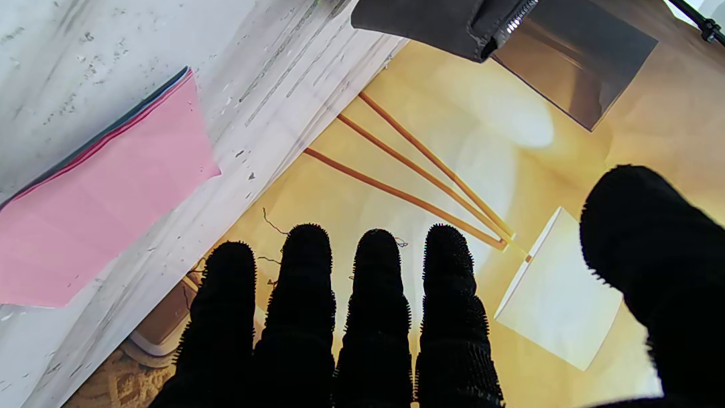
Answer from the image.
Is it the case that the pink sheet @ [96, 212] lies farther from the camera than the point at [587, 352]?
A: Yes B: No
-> B
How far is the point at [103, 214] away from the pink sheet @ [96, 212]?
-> 0.007 m.
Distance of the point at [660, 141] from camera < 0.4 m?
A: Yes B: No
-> B
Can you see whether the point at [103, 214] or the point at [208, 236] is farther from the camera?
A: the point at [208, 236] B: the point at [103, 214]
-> A
